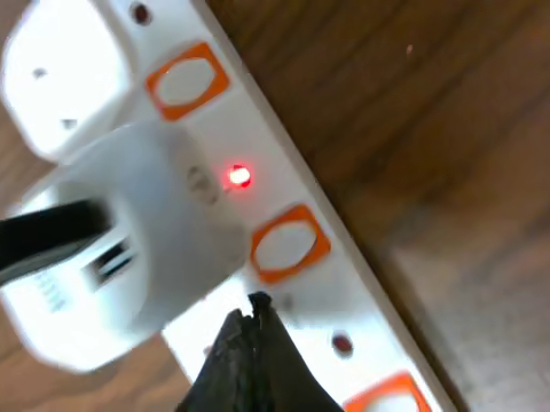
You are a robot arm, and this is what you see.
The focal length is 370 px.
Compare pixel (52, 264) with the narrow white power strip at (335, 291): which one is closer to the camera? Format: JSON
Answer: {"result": "pixel (52, 264)"}
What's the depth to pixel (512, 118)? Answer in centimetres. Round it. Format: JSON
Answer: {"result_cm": 11}
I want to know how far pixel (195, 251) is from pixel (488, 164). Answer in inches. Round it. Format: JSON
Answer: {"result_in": 3}
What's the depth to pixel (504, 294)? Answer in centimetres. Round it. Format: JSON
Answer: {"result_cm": 12}
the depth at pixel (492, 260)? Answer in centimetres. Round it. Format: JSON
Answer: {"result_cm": 12}
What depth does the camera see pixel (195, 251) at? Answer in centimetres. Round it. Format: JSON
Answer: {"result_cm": 8}
